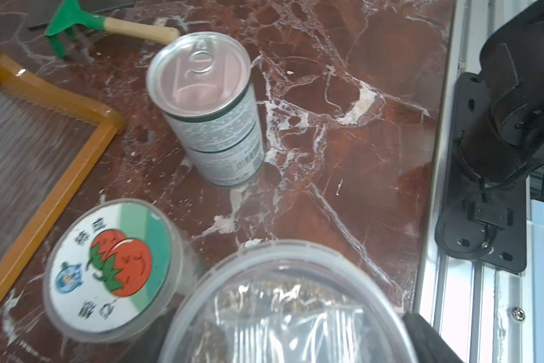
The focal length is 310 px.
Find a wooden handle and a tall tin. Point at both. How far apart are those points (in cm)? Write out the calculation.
Wooden handle: at (156, 33), depth ≈ 38.9 cm
Tall tin: at (199, 86), depth ≈ 22.5 cm
Offset in the image plane ≈ 14.0 cm
Depth offset = 38.9 - 22.5 = 16.4 cm
Distance = √(offset in the image plane² + depth offset²) = √(14.0² + 16.4²) = 21.6 cm
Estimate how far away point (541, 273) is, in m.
0.27
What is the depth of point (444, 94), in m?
0.36
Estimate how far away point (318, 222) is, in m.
0.30
